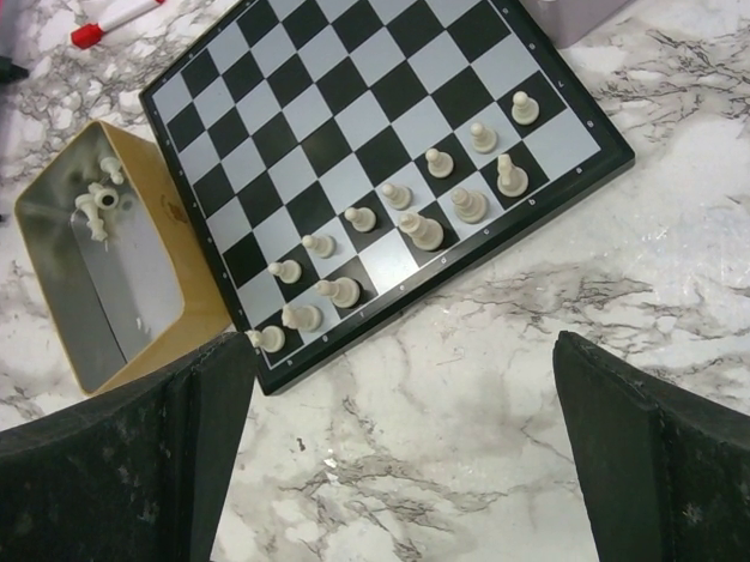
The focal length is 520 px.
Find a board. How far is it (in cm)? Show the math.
Location: (388, 95)
Edges: (197, 235), (531, 21)
Size in pixels = sqrt((531 - 197)^2 + (235 - 21)^2) = 397 px
True size ≈ 27.8 cm
Distance = focal length * true size / size in pixels = 520 * 27.8 / 397 = 36.4 cm
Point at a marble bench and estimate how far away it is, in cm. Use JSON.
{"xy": [748, 227], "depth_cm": 27.9}
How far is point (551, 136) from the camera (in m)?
0.306
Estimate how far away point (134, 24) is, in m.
0.472
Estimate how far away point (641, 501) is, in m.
0.091
